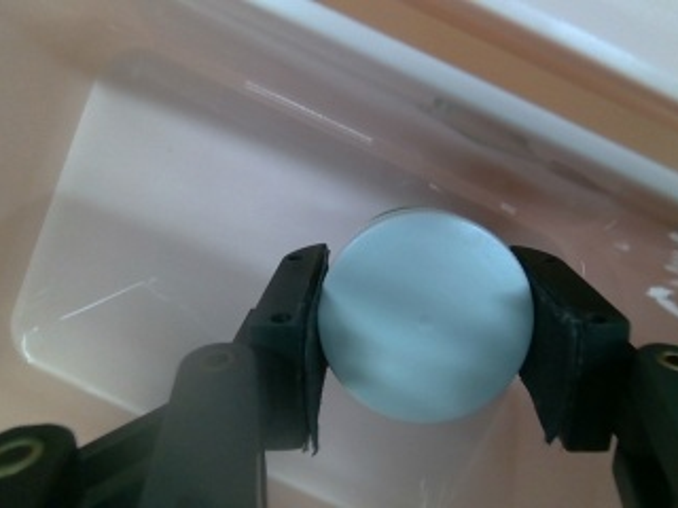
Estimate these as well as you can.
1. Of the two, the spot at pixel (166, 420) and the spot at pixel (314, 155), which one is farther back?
The spot at pixel (314, 155).
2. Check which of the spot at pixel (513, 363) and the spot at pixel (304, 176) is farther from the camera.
The spot at pixel (304, 176).
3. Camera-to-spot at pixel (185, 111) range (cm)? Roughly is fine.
19 cm.
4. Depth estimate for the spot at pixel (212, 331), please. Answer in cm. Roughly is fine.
20 cm.
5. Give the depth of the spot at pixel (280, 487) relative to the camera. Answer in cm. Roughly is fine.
20 cm.
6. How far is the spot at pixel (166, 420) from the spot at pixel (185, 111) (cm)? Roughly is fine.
15 cm.
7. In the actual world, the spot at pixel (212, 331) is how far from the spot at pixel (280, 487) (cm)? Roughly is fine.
7 cm.
